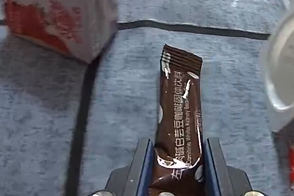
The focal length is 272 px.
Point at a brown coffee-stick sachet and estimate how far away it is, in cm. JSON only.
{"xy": [178, 125], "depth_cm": 12.8}
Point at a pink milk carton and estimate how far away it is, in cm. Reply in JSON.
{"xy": [60, 3], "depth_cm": 12.5}
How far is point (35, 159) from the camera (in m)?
0.112
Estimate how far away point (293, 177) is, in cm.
12.6
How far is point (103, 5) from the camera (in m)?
0.135
